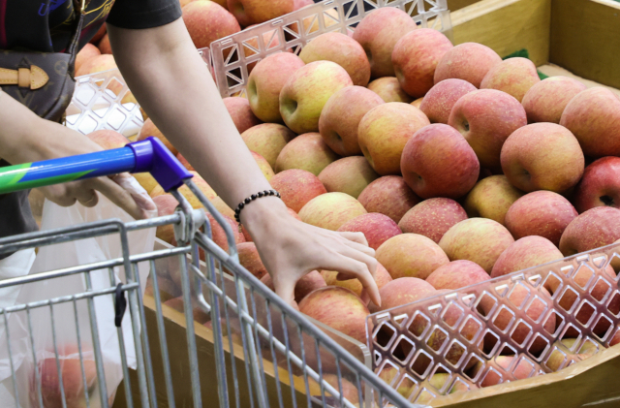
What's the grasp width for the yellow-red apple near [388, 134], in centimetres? 8.4
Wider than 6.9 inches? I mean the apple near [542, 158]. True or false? false
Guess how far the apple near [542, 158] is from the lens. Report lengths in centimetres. 101.4
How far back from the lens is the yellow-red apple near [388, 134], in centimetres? 110.0
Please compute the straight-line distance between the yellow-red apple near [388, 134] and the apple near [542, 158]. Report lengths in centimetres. 18.6
